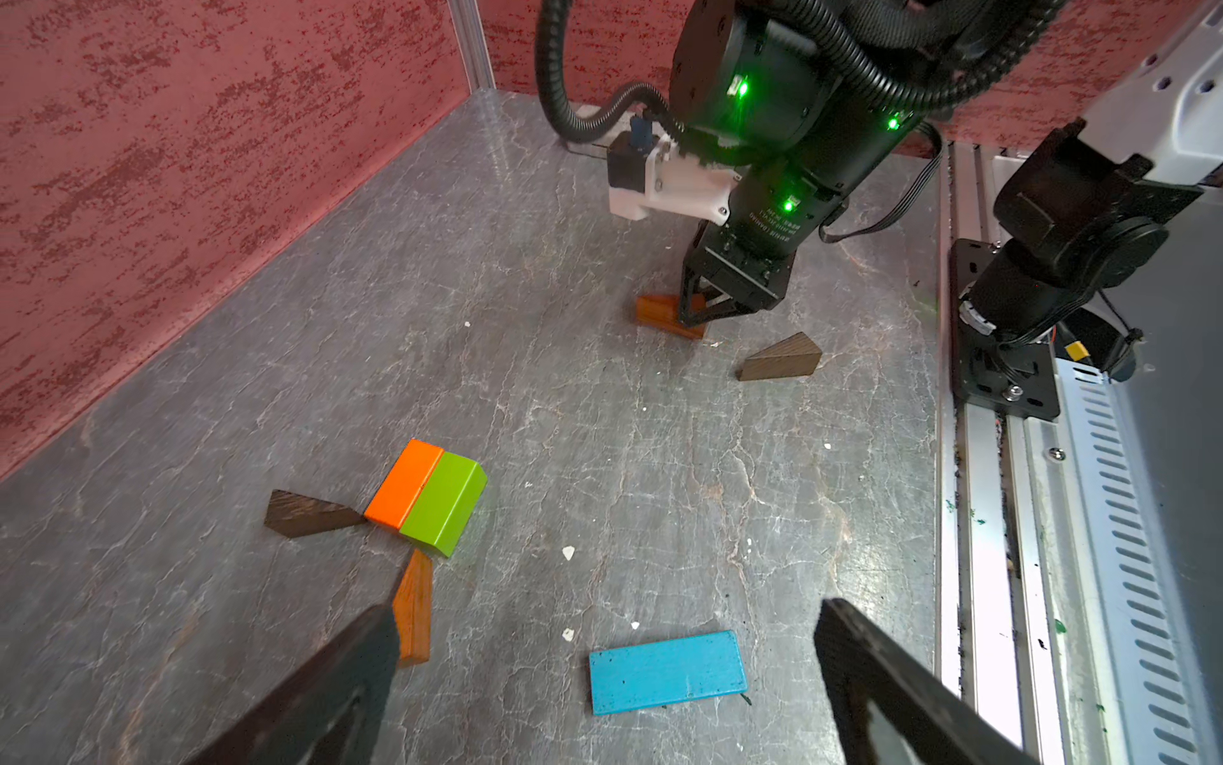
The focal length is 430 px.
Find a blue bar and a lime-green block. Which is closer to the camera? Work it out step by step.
Blue bar: pixel (647, 676), depth: about 25.1 cm
Lime-green block: pixel (435, 524), depth: about 29.3 cm
Compare the depths: 25.1 < 29.3
Closer to the camera: blue bar
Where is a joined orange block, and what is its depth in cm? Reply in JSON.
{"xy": [397, 495], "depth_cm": 30.6}
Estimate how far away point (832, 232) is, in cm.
48.7
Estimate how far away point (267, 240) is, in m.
0.533
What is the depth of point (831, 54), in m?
0.189
